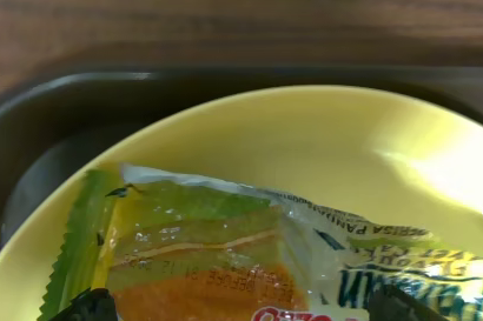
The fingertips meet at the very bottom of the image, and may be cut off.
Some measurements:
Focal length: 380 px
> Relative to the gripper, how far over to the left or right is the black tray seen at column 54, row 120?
50 millimeters left.
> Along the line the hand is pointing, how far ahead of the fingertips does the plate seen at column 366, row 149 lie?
30 millimeters.
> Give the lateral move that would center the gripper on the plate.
37 millimeters right.
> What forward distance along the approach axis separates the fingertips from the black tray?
29 millimeters.
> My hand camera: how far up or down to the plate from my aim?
30 millimeters up.
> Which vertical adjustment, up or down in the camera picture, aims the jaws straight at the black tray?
Up.
